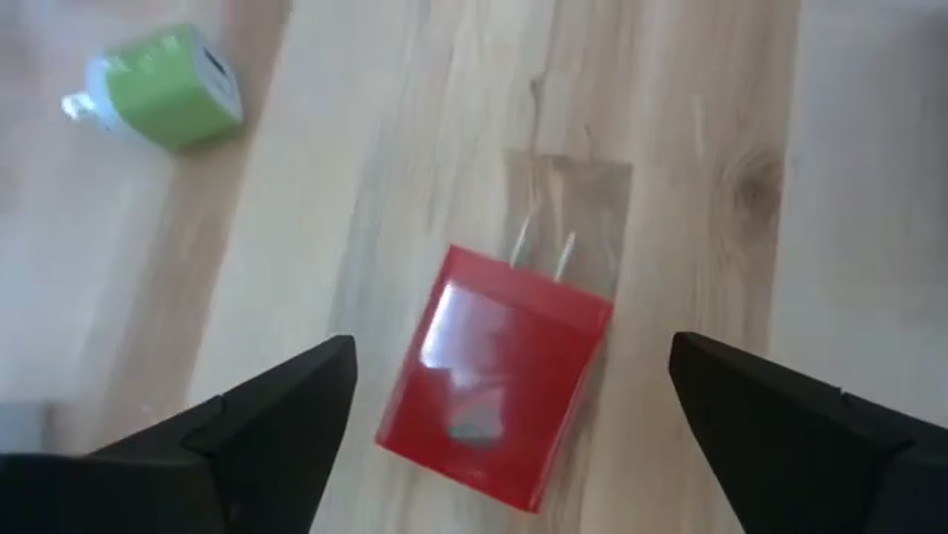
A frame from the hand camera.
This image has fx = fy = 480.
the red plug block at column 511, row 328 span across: 4.4 centimetres
